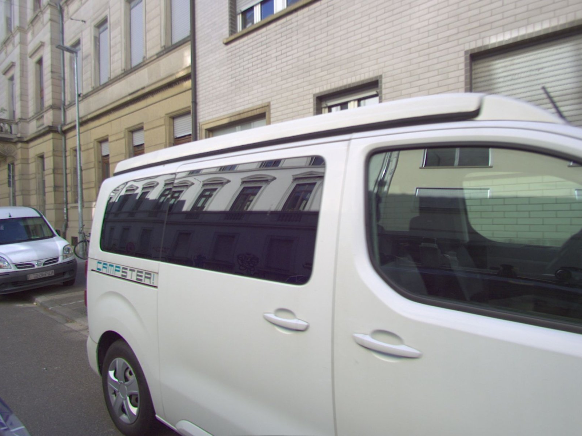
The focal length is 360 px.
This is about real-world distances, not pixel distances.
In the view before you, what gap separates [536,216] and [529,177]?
4.7 inches

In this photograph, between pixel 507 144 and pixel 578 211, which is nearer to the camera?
pixel 578 211

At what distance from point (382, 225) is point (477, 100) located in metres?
0.49

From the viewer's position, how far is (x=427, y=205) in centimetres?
125

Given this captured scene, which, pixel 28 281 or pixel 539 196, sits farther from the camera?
pixel 28 281

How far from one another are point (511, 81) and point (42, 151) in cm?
1724

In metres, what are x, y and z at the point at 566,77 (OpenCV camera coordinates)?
(0.81, -0.40, 1.11)

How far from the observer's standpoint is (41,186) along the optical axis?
49.8ft

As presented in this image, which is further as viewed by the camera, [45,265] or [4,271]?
[45,265]

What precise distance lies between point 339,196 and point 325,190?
191mm

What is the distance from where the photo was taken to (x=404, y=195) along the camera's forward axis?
135 cm

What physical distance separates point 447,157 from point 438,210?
207 mm

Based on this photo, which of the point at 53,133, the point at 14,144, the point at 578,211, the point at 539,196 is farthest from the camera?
the point at 14,144

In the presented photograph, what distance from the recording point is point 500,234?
113 cm

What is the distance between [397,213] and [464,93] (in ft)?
1.55

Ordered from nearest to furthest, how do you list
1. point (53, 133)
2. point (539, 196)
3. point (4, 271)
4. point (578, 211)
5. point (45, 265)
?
1. point (578, 211)
2. point (539, 196)
3. point (4, 271)
4. point (45, 265)
5. point (53, 133)

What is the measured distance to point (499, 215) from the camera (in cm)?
119

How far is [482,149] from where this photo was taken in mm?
1276

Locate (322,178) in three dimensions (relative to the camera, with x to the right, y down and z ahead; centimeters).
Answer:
(13, -17, 158)

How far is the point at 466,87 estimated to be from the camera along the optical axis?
1.17 meters

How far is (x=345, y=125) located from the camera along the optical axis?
1.34 m

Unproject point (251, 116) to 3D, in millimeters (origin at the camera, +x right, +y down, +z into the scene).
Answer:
(-184, -464, 1691)

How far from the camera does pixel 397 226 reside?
1.35m
